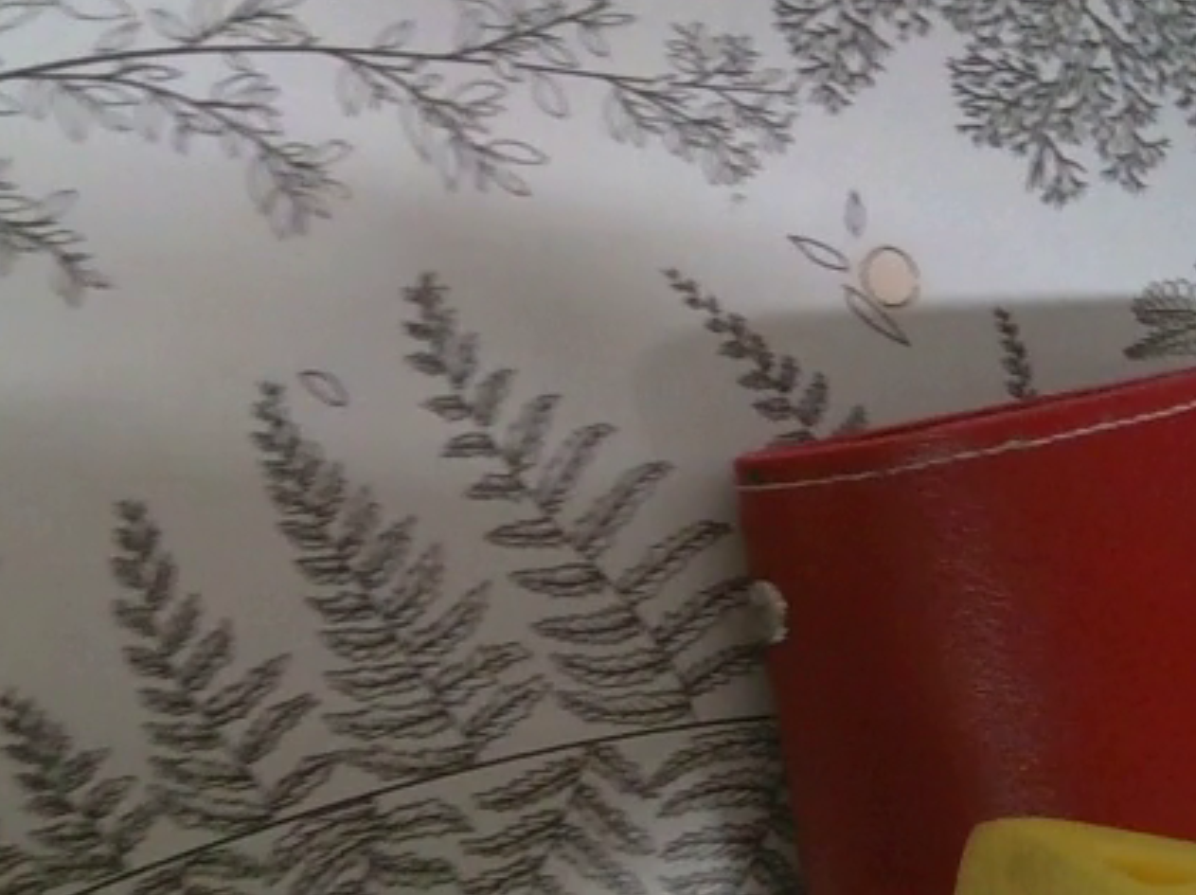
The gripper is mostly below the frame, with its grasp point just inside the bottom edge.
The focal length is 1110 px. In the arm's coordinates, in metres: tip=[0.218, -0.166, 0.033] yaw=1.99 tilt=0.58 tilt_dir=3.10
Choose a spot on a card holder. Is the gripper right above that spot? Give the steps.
Card holder: pixel (1078, 606)
Where the gripper would land: (434, 804)
Gap right in the image ≈ 0.062 m
Gap up in the image ≈ 0.019 m
Image right, in the arm's axes = (cos(yaw), sin(yaw)) = (cos(1.99), sin(1.99)) = (-0.407, 0.913)
Image up, in the arm's axes = (-sin(yaw), cos(yaw)) = (-0.913, -0.407)
Move = gap right * image right + gap up * image up = 0.062 * (-0.407, 0.913) + 0.019 * (-0.913, -0.407) = (-0.043, 0.049) m
New position = tip + move = (0.218, -0.166) + (-0.043, 0.049) = (0.175, -0.117) m
Length of the move = sqrt((-0.043)^2 + 0.049^2) = 0.065 m
Lined up (within 0.02 m)? 0.065 >= 0.02, so no
